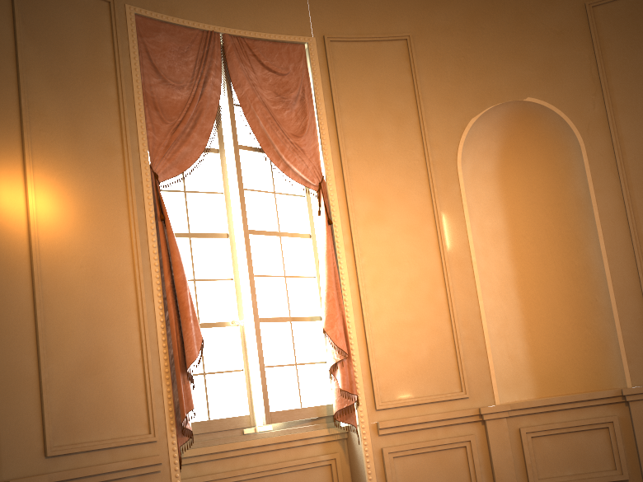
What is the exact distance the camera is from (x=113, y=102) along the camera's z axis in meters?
4.63

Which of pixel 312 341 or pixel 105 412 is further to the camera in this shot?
pixel 312 341

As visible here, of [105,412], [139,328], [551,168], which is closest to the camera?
[105,412]

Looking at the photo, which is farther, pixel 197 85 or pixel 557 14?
pixel 557 14

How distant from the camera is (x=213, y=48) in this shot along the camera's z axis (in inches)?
206

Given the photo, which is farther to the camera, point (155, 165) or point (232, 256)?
point (232, 256)

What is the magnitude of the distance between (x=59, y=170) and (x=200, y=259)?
1141 mm

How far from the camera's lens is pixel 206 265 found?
4.99m

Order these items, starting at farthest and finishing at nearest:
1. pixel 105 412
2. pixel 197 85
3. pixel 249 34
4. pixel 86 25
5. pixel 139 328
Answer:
1. pixel 249 34
2. pixel 197 85
3. pixel 86 25
4. pixel 139 328
5. pixel 105 412

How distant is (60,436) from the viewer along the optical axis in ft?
12.4

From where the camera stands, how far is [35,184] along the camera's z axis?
160 inches

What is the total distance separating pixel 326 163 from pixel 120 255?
1712mm

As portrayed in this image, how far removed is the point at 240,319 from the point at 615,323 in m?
2.67

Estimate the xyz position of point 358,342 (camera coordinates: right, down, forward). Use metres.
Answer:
(0.26, 0.71, 5.10)

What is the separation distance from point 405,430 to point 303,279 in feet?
4.26

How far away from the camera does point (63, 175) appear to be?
13.9 feet

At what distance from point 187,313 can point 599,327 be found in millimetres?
3074

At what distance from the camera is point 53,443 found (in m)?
3.74

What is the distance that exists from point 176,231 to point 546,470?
3.07 metres

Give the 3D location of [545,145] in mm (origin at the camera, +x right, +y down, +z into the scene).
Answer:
(1780, -757, 5857)

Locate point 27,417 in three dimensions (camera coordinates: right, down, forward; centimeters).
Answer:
(-149, 89, 367)

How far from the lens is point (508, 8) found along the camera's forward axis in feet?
19.1

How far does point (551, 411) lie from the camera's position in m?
5.13
